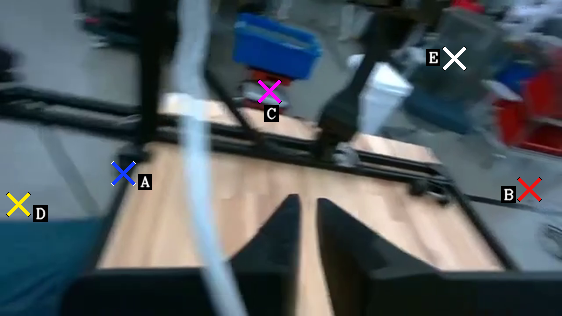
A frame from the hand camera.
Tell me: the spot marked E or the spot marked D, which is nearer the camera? spot marked D
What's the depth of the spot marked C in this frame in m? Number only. 2.16
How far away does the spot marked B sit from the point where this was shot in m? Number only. 2.63
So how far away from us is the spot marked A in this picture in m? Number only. 0.47
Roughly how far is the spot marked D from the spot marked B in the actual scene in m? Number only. 3.68
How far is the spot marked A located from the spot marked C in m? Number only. 1.79
